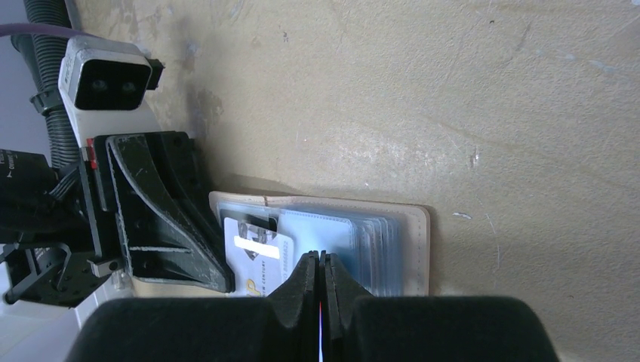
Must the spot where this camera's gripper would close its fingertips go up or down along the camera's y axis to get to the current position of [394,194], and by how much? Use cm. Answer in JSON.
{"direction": "up", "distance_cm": 2.2}

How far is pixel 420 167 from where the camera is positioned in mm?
142

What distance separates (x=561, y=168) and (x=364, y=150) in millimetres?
80

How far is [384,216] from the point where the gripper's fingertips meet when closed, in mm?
32

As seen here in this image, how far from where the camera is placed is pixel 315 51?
17.2 centimetres

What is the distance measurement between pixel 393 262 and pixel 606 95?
0.096 m

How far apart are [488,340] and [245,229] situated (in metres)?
0.176

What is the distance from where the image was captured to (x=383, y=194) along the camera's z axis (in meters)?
0.156

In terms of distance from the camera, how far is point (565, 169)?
0.107m

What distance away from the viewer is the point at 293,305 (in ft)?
0.265

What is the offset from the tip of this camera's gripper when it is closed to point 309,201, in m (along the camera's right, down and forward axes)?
(-0.007, -0.017, 0.039)

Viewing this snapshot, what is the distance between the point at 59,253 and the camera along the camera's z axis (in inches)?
11.01

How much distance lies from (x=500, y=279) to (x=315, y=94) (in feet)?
0.405

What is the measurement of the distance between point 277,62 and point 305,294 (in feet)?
0.484

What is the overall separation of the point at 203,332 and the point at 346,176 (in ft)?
0.463

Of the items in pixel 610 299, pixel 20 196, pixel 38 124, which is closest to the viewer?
pixel 610 299

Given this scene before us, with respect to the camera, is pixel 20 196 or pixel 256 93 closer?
pixel 256 93

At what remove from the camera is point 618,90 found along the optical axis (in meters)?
0.096

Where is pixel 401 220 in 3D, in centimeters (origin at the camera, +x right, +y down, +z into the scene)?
(3.4, 1.6, 14.9)

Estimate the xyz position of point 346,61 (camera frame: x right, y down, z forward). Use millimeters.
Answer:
(10, -61, 159)

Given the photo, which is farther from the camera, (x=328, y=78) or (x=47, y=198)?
(x=47, y=198)

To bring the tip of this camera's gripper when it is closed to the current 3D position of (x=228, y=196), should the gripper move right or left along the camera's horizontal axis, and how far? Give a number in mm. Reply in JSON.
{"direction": "left", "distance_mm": 63}

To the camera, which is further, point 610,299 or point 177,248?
point 177,248

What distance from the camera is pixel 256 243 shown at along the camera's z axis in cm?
18.9

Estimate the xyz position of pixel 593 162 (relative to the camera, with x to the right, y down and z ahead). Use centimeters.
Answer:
(8.4, -0.7, 10.2)

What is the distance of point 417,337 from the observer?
0.104 feet

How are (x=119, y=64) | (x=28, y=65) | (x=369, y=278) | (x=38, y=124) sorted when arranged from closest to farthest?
1. (x=369, y=278)
2. (x=119, y=64)
3. (x=28, y=65)
4. (x=38, y=124)
